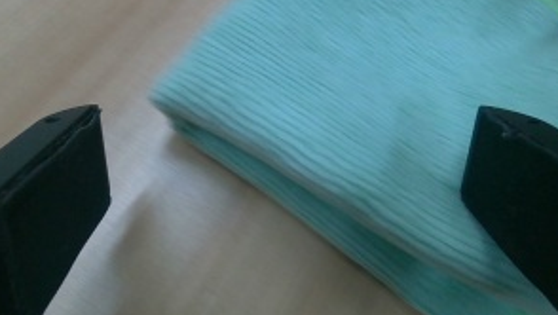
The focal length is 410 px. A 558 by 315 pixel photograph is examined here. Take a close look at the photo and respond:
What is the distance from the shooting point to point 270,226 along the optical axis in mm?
126

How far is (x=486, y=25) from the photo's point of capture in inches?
5.48

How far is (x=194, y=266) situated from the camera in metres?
0.12

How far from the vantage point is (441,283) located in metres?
0.12

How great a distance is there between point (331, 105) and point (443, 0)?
0.07 metres

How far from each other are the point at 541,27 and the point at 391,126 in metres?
0.09

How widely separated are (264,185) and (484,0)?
100mm

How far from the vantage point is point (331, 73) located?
11.0 centimetres

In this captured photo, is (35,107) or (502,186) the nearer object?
(502,186)

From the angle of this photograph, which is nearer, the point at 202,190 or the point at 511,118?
the point at 511,118

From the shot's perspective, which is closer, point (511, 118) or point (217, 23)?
point (511, 118)

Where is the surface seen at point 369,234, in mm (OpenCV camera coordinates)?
(26, 22, 124)

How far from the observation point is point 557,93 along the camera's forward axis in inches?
5.10

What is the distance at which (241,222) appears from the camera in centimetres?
12.5

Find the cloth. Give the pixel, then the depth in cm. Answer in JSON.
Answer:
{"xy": [429, 103], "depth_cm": 11.5}

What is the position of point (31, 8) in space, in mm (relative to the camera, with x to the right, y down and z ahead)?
(-88, -53, 138)

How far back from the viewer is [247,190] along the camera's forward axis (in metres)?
0.13

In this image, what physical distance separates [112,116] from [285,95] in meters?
0.06
